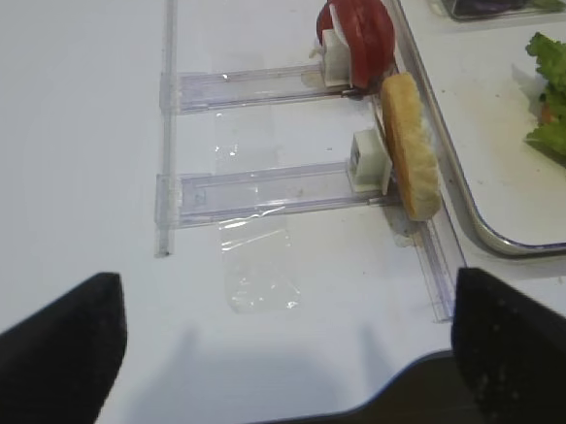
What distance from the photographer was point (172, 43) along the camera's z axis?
41.1cm

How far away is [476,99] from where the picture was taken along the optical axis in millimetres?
365

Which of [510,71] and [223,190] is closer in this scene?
[223,190]

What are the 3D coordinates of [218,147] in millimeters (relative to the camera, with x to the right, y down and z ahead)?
(-47, -47, 350)

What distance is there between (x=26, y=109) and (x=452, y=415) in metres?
0.38

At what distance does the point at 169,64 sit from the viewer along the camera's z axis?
15.66 inches

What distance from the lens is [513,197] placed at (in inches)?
12.57

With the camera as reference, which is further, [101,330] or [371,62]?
[371,62]

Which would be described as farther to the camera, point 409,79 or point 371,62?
point 371,62

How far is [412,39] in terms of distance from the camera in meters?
0.39

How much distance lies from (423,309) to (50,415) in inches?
9.14

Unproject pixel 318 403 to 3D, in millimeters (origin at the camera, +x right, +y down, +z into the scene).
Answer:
(19, 102, 259)

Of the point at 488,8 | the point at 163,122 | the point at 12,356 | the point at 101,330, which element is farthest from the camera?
the point at 488,8

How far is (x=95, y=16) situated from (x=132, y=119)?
0.450 feet

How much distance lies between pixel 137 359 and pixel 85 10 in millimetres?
332

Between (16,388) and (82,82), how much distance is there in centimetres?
36.0

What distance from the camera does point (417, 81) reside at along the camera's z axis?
1.238 feet

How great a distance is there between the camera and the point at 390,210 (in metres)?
0.32

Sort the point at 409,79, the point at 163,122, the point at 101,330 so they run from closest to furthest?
the point at 101,330 < the point at 409,79 < the point at 163,122

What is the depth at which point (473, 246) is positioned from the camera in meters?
0.30

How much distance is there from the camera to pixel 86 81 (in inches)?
15.33

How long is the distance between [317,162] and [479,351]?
24.3 cm

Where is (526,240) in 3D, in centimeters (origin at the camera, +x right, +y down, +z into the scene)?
(15.4, 1.8, 30.3)
